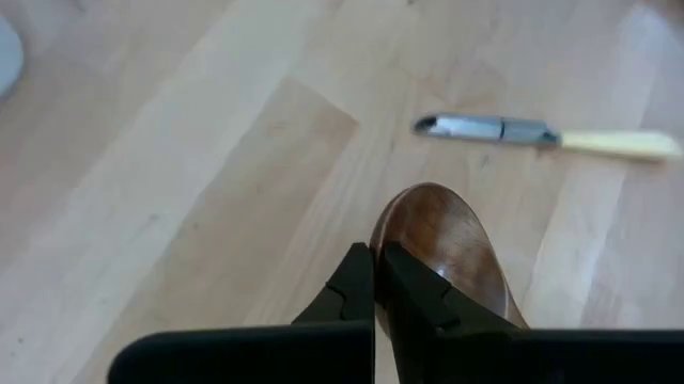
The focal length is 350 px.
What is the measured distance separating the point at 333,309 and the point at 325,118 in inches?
5.53

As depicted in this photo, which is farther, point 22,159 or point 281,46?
point 281,46

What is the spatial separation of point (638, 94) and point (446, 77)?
17.2 cm

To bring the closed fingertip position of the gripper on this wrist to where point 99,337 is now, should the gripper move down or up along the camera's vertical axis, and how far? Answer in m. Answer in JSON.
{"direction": "down", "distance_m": 0.042}

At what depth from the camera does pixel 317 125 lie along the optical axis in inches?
7.41

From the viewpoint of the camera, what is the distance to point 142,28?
6.69 inches

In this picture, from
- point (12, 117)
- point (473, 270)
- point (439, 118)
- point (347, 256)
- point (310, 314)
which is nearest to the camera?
point (310, 314)

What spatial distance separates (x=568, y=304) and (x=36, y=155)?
296mm

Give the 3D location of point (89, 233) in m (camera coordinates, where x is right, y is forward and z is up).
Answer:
(-0.112, 0.150, -0.017)

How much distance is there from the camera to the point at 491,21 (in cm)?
23.5

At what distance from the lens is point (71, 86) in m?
0.157

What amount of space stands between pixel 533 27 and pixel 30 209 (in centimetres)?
31.4

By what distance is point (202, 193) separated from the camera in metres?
0.166

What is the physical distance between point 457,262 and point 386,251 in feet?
0.138

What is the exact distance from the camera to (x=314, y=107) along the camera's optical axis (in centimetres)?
18.9

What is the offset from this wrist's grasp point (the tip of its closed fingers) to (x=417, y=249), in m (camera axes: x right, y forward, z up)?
(0.015, 0.009, 0.001)

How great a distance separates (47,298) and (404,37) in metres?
0.225

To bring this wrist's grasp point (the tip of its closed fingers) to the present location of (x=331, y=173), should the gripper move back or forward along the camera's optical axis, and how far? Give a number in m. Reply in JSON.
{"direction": "forward", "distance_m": 0.077}

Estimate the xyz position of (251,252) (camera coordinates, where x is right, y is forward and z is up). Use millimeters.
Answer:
(-45, 168, -28)

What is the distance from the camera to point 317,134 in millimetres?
187

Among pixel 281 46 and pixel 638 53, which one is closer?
pixel 281 46

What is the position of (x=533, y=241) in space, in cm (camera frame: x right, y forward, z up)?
(11.9, 21.7, -2.9)

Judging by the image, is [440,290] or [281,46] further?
[281,46]

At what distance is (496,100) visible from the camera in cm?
22.5

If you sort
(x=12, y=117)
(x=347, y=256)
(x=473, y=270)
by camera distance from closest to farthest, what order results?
(x=347, y=256), (x=473, y=270), (x=12, y=117)

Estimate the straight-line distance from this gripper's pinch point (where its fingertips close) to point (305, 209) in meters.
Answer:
0.077

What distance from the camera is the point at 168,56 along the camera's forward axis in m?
0.171
